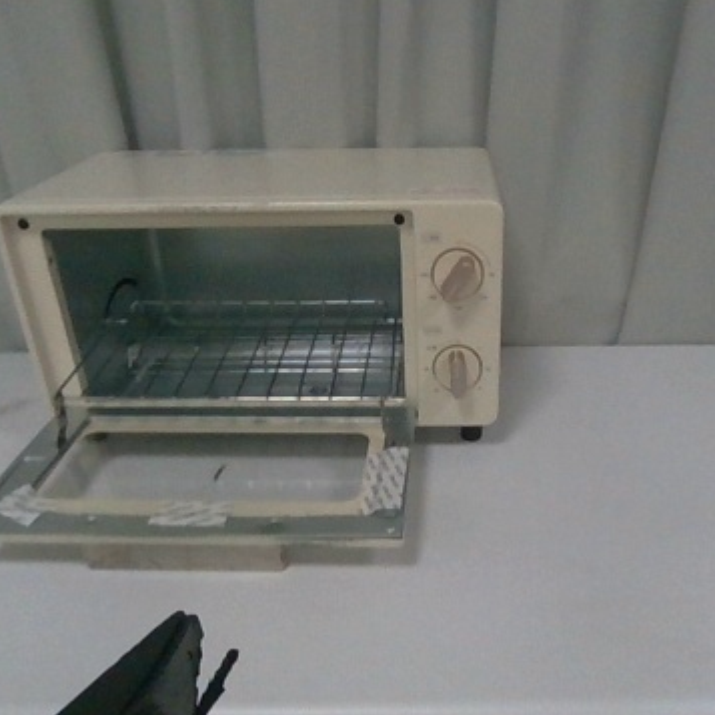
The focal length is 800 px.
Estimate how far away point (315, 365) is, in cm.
69.1
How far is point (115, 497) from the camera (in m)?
0.55
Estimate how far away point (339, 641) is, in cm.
47.1
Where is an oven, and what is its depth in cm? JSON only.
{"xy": [251, 323], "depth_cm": 75.6}
